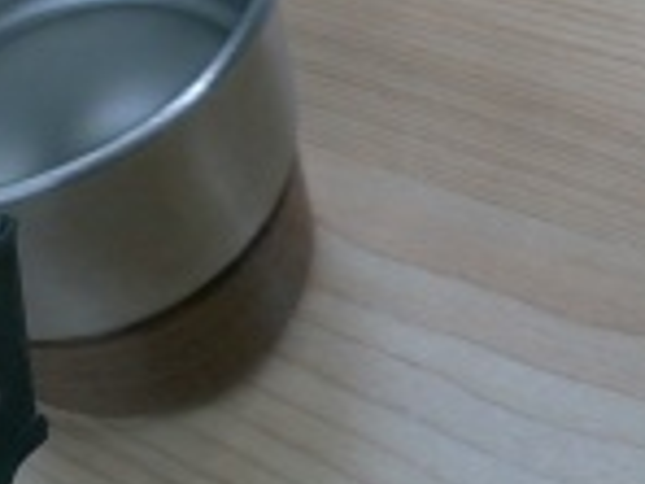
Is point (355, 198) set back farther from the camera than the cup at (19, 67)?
yes
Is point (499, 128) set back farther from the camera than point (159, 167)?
yes
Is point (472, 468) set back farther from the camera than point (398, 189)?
no
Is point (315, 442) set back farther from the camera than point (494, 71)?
no
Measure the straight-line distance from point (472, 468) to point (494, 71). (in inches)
~3.6 inches
